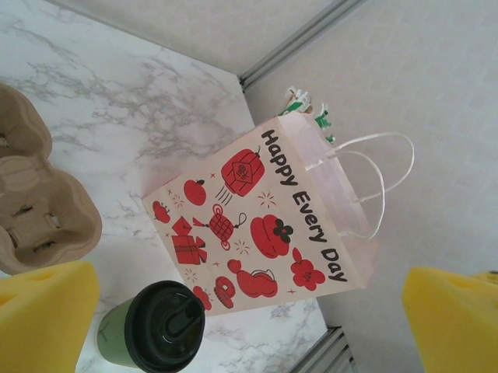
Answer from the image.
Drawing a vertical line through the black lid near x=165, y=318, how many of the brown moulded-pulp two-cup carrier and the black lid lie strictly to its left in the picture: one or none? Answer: one
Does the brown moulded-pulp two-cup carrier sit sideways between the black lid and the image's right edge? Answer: no
